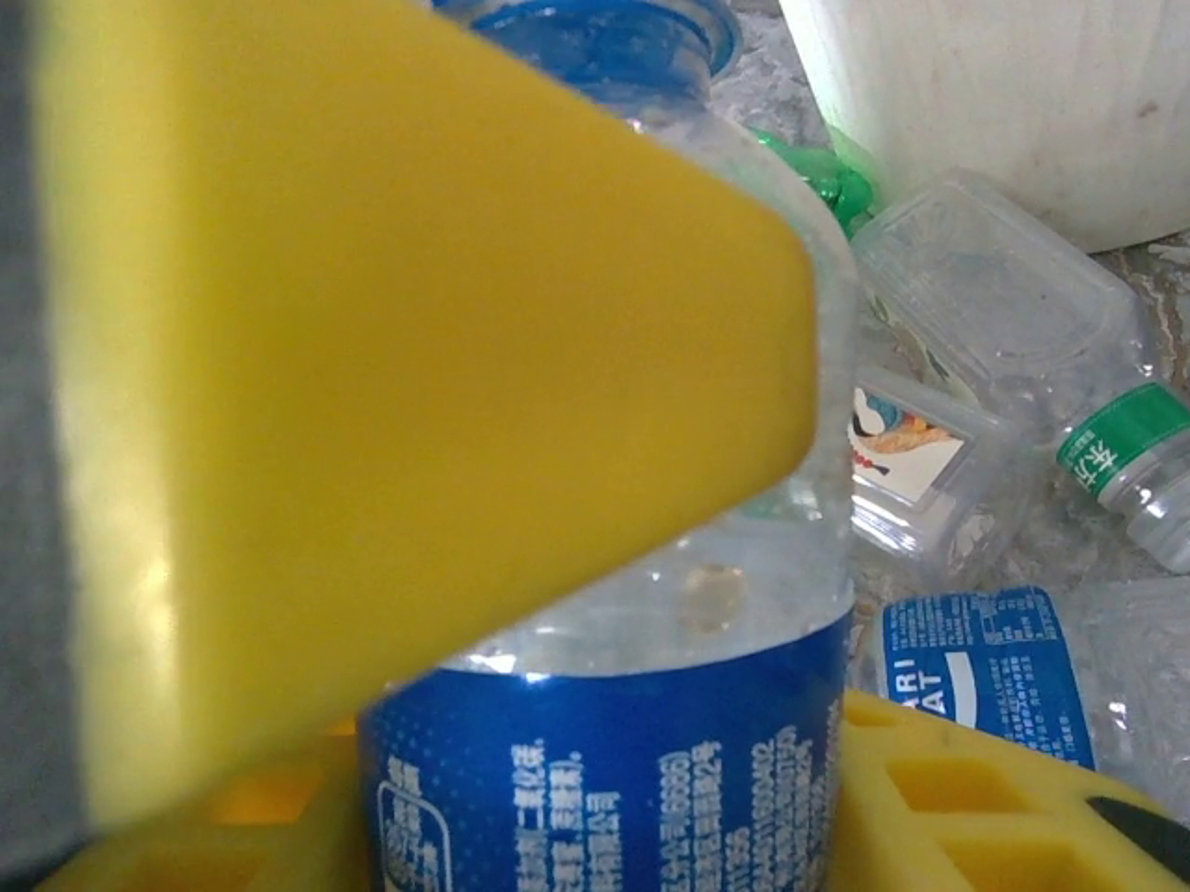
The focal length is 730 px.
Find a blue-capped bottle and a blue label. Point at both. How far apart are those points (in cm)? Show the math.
Blue-capped bottle: at (638, 738), depth ~ 5.1 cm
Blue label: at (683, 779), depth ~ 5.2 cm
Difference across the image ~ 0.5 cm
Depth difference = 5.2 - 5.1 = 0.1 cm
Straight-line distance = sqrt(difference across the image**2 + depth difference**2) = sqrt(0.5**2 + 0.1**2) = 0.5 cm
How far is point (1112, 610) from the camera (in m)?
0.192
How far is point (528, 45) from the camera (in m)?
0.067
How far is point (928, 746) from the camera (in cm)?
7.2
